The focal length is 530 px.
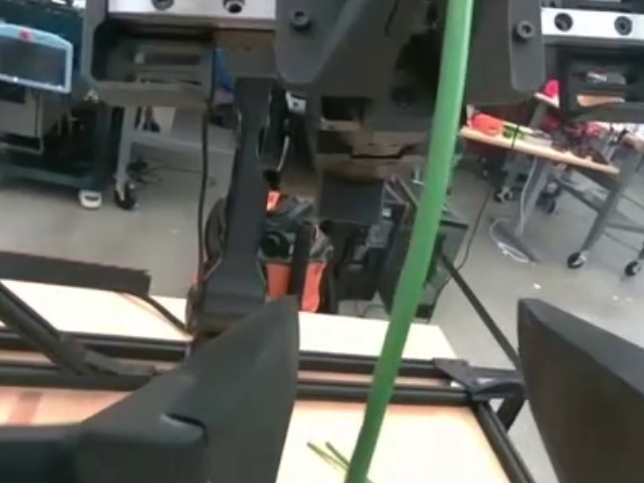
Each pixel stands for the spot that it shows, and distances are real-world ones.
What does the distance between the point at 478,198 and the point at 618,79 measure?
4.325 m

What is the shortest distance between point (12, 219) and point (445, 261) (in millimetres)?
1942

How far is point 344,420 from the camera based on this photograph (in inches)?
26.09

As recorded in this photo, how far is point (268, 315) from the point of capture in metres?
0.095

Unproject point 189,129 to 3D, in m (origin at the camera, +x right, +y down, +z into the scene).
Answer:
(-0.744, -0.637, 3.043)

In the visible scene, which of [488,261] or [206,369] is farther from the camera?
[488,261]

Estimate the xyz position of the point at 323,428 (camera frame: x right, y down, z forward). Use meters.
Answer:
(0.004, 0.225, 0.644)

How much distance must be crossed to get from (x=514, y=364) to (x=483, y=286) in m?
0.686

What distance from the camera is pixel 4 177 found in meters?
2.653

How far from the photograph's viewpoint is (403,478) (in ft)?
1.983

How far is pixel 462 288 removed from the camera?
2786 millimetres

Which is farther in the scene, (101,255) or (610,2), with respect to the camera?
(101,255)

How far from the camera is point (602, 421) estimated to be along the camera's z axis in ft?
0.239

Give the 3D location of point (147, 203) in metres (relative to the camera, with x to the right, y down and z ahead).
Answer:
(-0.908, -0.203, 2.835)

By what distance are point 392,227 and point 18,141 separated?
5.991ft

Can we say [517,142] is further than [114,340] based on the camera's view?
Yes

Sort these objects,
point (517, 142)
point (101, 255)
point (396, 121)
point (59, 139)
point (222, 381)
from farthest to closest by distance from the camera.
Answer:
point (517, 142) → point (59, 139) → point (101, 255) → point (396, 121) → point (222, 381)

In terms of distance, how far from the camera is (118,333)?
0.690 meters

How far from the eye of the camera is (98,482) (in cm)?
4.0

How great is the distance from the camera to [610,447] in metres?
0.071

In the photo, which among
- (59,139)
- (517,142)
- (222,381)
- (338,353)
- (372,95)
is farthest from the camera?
(517,142)

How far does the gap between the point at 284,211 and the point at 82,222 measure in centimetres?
122.3

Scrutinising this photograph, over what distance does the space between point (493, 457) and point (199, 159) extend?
3.034m
